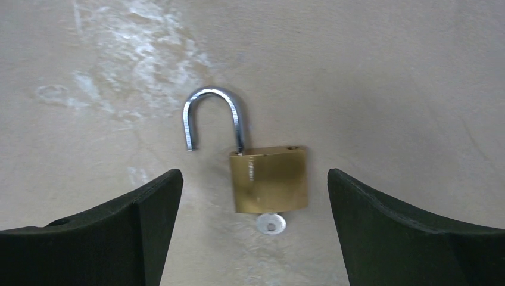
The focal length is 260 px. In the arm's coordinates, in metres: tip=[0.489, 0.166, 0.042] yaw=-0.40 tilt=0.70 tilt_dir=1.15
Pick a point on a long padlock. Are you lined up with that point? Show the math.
Long padlock: at (268, 172)
Going straight down, the gripper lands at: (254, 168)
Gap right in the image ≈ 0.009 m
Gap up in the image ≈ -0.003 m
Image right, in the arm's axes = (cos(yaw), sin(yaw)) = (cos(-0.40), sin(-0.40)) = (0.921, -0.389)
Image up, in the arm's axes = (-sin(yaw), cos(yaw)) = (0.389, 0.921)
Move = gap right * image right + gap up * image up = 0.009 * (0.921, -0.389) + (-0.003) * (0.389, 0.921) = (0.007, -0.006) m
Goal = tip + move = (0.489, 0.166) + (0.007, -0.006) = (0.496, 0.160) m
Length of the move = sqrt(0.007^2 + (-0.006)^2) = 0.009 m
Lined up (within 0.02 m)? 0.009 < 0.02, so yes
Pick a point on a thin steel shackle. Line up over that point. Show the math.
Thin steel shackle: at (205, 92)
Going straight down, the gripper lands at: (254, 168)
Gap right in the image ≈ -0.030 m
Gap up in the image ≈ 0.046 m
Image right, in the arm's axes = (cos(yaw), sin(yaw)) = (cos(-0.40), sin(-0.40)) = (0.921, -0.389)
Image up, in the arm's axes = (-sin(yaw), cos(yaw)) = (0.389, 0.921)
Move = gap right * image right + gap up * image up = -0.030 * (0.921, -0.389) + 0.046 * (0.389, 0.921) = (-0.010, 0.054) m
Goal = tip + move = (0.489, 0.166) + (-0.010, 0.054) = (0.479, 0.220) m
Length of the move = sqrt((-0.010)^2 + 0.054^2) = 0.055 m
Lined up already (within 0.02 m)? 0.055 >= 0.02, so no
